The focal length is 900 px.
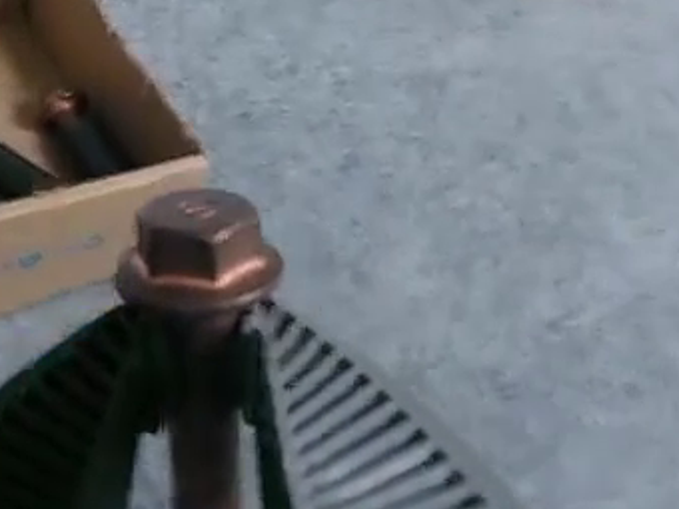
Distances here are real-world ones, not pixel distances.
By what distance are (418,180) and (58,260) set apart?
0.172m

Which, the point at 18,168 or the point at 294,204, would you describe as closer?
the point at 18,168

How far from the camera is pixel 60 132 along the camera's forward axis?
33.9 cm

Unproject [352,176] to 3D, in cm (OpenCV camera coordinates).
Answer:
(0.6, -3.3, 38.8)

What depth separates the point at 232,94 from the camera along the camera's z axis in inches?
15.70

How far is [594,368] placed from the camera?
361 millimetres

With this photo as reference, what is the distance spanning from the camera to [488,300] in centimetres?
36.5

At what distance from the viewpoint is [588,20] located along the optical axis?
54.6 cm

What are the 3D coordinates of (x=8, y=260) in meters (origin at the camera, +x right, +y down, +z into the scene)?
(-0.102, 0.002, 0.270)

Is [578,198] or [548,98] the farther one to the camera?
[548,98]

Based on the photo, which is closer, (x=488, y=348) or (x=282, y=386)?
(x=282, y=386)

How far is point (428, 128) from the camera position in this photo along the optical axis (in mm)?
427

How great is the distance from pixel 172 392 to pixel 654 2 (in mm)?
544

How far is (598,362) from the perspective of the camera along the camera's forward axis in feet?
1.194

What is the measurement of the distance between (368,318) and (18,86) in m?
0.171

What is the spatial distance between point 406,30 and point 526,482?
253 mm

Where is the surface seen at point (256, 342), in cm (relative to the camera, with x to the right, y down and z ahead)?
(-1.1, 1.1, 11.7)

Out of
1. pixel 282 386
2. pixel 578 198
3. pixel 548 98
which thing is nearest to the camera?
pixel 282 386

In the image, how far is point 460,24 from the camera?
19.62 inches

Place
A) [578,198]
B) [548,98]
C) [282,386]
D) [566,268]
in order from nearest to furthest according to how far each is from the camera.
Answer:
[282,386]
[566,268]
[578,198]
[548,98]

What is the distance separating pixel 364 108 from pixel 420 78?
0.046 meters

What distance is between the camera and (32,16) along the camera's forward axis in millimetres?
380

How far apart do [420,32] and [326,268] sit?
0.614 ft
